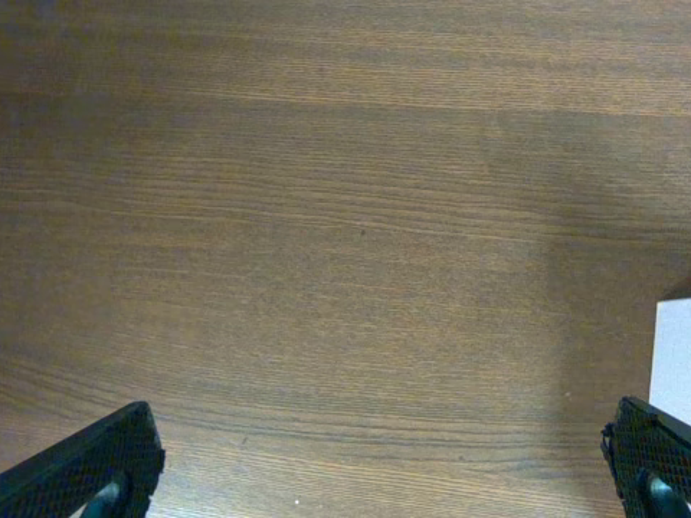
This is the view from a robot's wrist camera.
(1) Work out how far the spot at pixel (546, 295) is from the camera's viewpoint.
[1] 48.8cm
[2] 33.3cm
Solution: 2
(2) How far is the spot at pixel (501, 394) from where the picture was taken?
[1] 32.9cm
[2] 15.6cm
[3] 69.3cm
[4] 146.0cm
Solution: 1
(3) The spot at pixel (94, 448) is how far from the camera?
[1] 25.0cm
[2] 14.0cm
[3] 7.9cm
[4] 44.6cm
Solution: 3
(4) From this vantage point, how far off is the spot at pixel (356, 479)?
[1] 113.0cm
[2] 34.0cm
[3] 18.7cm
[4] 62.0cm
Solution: 2
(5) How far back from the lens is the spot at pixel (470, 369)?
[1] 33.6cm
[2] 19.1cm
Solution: 1
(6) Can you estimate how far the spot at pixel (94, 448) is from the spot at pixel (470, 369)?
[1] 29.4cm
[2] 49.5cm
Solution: 1
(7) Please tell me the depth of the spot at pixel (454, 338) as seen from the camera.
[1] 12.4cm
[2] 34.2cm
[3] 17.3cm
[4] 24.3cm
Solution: 2
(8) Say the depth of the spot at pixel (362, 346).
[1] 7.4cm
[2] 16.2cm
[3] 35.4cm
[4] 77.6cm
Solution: 3
